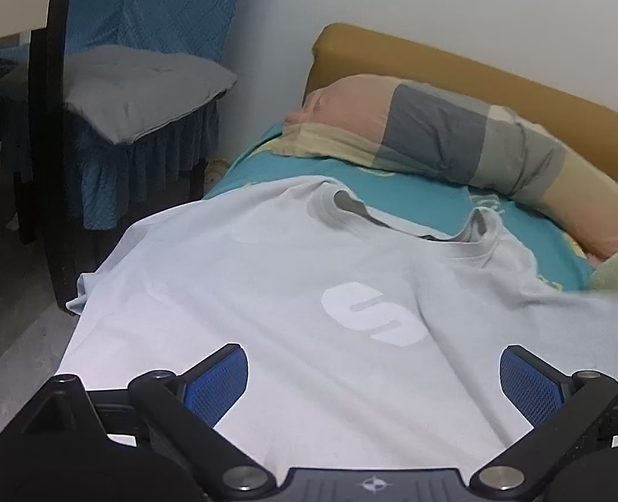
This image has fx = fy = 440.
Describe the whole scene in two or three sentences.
A pale shirt with a white logo on its front is spread out on a bed with a teal sheet. Behind it are a checked pillow and a tan headboard, and to the left is a chair with a blue cover and a cushion on it. The two jaws of a gripper reach in from the bottom of the view.
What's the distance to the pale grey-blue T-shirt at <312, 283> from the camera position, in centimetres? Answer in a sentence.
The pale grey-blue T-shirt at <312, 283> appears at a camera distance of 40.2 centimeters.
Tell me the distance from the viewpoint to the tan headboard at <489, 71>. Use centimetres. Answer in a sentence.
The tan headboard at <489, 71> is at a depth of 88.8 centimeters.
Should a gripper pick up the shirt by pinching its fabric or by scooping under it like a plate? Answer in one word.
Pinching
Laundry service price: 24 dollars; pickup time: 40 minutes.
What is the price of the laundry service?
The laundry service costs 24 dollars.
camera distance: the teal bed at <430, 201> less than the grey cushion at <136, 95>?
Yep.
